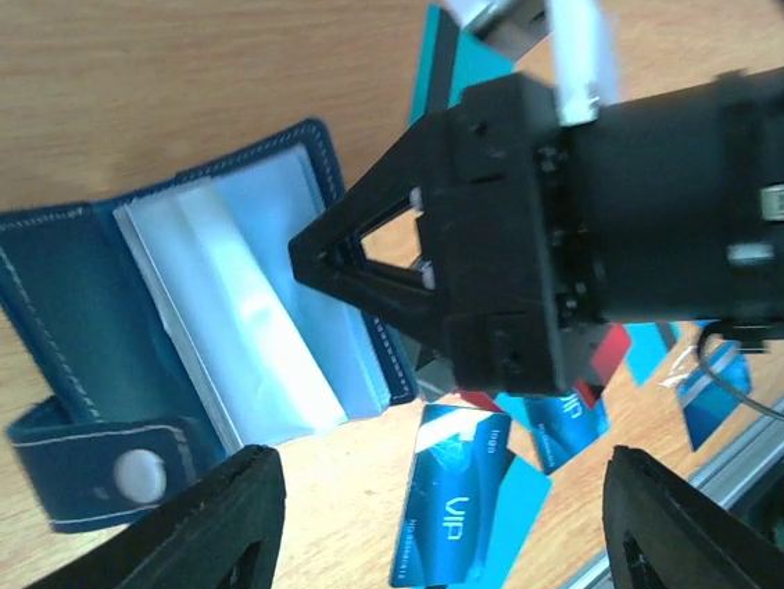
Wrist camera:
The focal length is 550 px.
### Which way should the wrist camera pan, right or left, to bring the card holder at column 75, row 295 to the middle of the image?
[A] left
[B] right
A

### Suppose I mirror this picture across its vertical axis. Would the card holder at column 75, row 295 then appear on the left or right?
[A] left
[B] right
B

